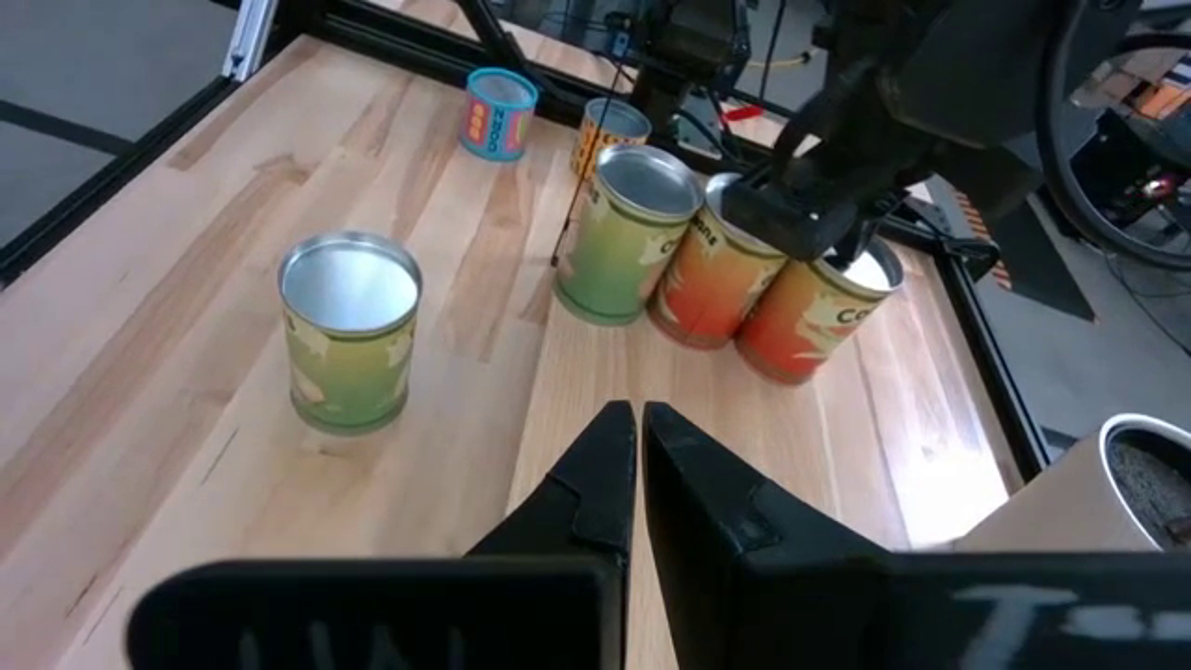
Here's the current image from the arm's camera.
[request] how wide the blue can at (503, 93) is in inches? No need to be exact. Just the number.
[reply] 2
